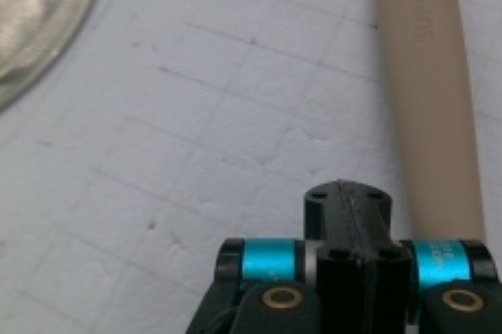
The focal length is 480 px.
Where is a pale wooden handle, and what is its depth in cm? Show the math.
Pixel: (420, 29)
Opposite edges: (390, 96), (468, 84)
Size in pixels = √((468 - 390)² + (96 - 84)²) = 79 px
True size ≈ 2.1 cm
Distance from the camera = focal length · true size / size in pixels = 480 · 2.1 / 79 = 12.8 cm
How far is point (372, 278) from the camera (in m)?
0.072
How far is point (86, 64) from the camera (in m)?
0.158
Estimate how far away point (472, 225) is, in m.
0.107
